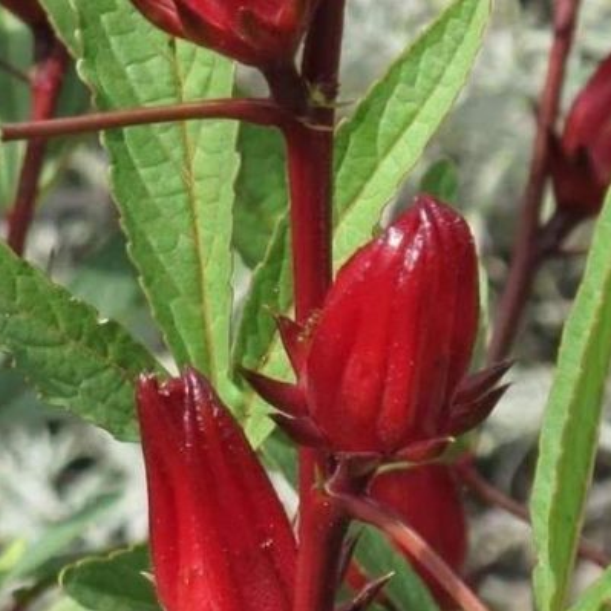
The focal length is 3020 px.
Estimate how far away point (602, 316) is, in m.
0.51
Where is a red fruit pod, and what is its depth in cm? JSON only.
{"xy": [395, 336], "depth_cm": 53.4}
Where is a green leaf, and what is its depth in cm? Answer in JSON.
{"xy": [590, 366], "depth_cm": 51.5}
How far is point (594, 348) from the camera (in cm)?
51.5
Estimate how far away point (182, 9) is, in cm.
53.3
